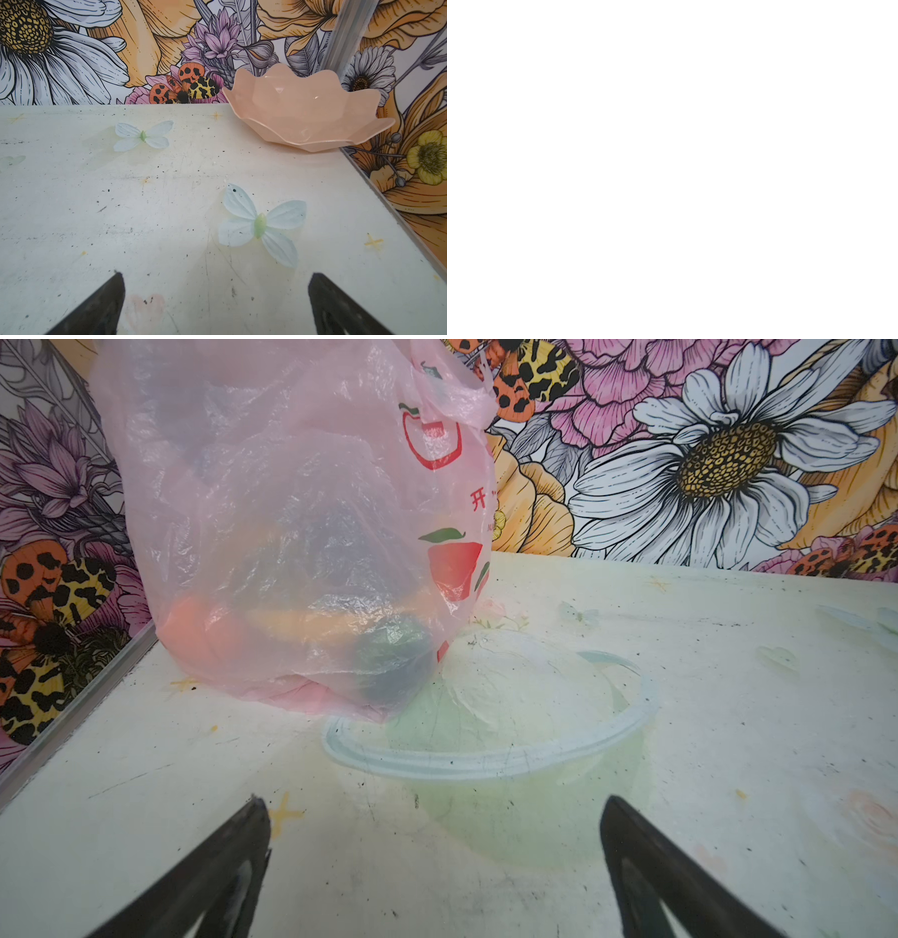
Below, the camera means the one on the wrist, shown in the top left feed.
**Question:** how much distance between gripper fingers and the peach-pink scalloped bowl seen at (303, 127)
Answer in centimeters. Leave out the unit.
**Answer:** 33.1

